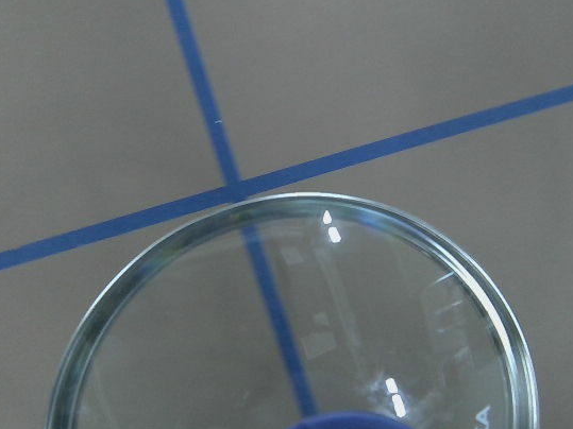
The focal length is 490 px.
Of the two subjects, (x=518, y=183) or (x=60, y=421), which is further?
(x=518, y=183)

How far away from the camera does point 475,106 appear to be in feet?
1.003

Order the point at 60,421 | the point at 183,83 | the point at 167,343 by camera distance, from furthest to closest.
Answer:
the point at 183,83, the point at 167,343, the point at 60,421

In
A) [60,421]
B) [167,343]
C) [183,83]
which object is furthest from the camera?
[183,83]

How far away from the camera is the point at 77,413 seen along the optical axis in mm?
196

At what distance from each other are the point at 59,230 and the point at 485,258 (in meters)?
0.256

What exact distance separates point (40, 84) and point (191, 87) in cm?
8.7

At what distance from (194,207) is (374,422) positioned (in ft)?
0.587

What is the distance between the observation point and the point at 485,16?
0.308 metres

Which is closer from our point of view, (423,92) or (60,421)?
(60,421)

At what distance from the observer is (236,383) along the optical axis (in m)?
0.275

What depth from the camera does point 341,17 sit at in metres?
0.304

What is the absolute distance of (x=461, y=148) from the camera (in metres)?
0.304

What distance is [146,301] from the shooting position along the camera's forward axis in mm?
278

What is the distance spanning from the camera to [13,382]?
0.286 metres

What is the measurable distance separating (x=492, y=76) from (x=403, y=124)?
6.5 centimetres

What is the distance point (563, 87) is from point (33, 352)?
36.0 cm

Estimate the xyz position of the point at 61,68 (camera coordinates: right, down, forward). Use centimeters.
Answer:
(-13.1, -8.5, 29.4)

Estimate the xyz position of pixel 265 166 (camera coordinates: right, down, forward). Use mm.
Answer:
(-13, -29, 297)

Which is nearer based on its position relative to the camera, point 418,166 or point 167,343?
point 167,343

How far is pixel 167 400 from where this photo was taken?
26.9 centimetres

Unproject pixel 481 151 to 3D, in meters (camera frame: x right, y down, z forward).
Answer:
(0.121, -0.039, 0.305)

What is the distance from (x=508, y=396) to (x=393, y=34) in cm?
21.5
